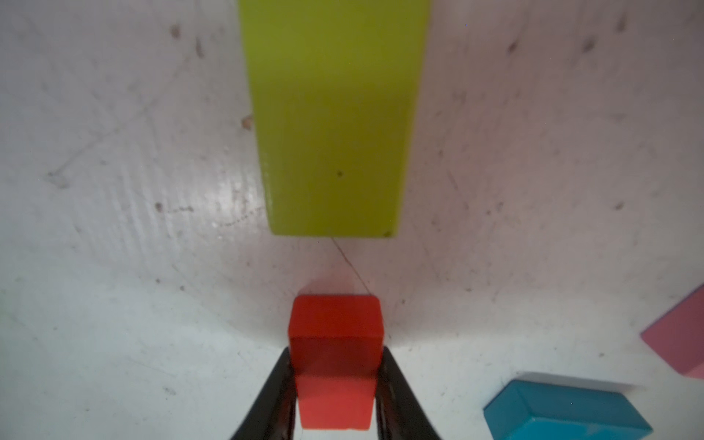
wrist cam up-down from the tool axis to the red block seen at 336,326 ... Up 2.5cm.
the red block seen at 336,326 range from camera ... 7.8cm.
fingertips → the blue block seen at 534,411 ... 8.5cm.
